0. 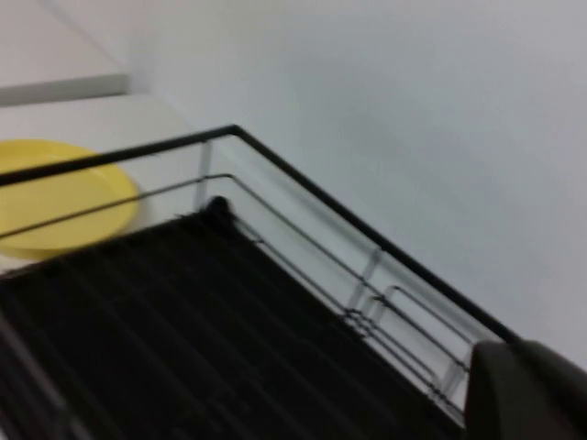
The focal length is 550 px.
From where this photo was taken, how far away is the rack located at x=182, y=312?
Maybe 48.3 cm.
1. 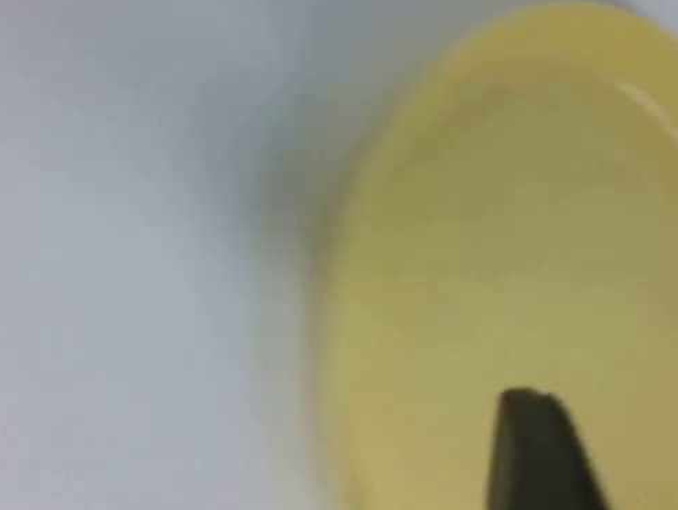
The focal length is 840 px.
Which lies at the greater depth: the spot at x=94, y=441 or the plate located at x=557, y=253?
the plate located at x=557, y=253
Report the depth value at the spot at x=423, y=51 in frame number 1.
21.6 cm, roughly.
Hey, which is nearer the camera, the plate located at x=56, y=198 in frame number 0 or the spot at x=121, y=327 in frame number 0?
The closer one is the spot at x=121, y=327 in frame number 0.
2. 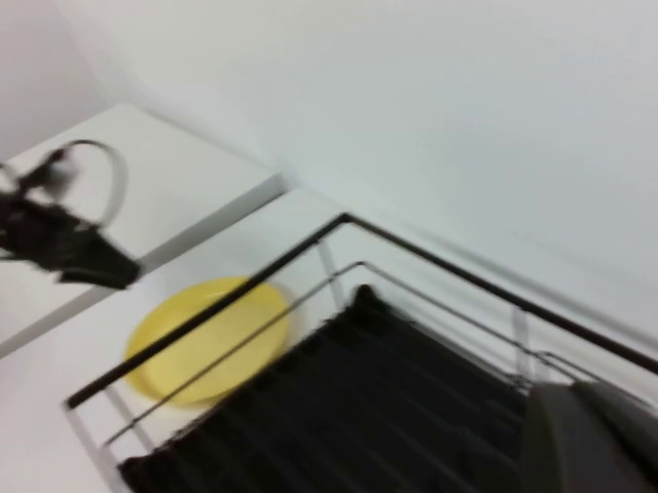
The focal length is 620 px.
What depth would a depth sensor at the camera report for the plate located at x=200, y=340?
Its depth is about 63.7 cm.
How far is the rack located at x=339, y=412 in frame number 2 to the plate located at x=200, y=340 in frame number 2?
About 18.2 cm.
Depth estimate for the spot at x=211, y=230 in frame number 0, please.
It's roughly 57.0 cm from the lens.
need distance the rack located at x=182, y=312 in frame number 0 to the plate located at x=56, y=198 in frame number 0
I'd say 17.9 cm.
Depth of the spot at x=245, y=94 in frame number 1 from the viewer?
18.7 cm, roughly.
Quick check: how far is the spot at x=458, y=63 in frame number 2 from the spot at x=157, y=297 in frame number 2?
~41.5 cm
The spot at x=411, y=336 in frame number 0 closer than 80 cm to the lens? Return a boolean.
True
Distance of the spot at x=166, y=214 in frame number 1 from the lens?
It's about 17.4 cm away.
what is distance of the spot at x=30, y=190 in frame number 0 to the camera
About 54.2 cm.
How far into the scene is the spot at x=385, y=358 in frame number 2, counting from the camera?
I'd estimate 56.0 cm.
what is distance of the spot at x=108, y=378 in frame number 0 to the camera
The spot at x=108, y=378 in frame number 0 sits about 41.5 cm away.
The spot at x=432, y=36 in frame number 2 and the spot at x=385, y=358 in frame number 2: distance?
It comes to 27.8 cm.
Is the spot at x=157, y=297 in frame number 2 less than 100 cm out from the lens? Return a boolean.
True
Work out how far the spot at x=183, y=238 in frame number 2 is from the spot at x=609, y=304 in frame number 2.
Around 51.2 cm, point to point.
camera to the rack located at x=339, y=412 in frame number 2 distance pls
Close to 53.1 cm.
